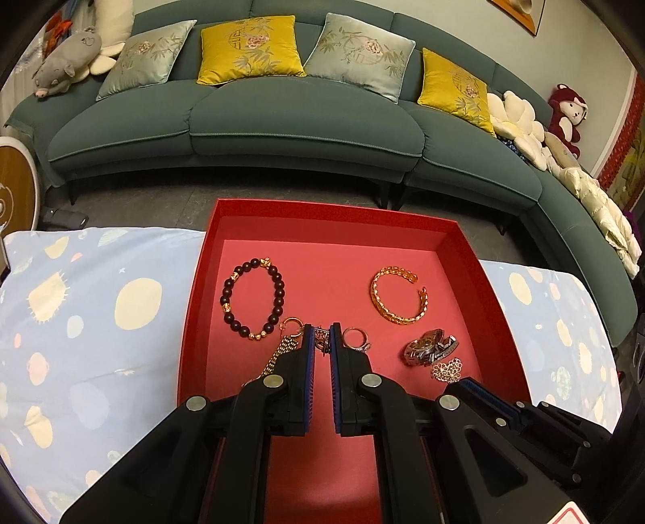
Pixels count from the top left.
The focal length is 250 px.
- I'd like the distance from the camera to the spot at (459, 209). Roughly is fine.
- The depth is 111 cm.
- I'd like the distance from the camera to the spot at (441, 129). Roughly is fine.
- The depth is 69 cm.
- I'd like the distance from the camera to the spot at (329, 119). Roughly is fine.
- The depth is 60 cm.
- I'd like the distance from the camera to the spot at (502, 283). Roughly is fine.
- The depth is 27 cm.
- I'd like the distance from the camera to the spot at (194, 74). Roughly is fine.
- The depth is 70 cm.
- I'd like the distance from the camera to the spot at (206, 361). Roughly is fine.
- The depth is 15 cm.
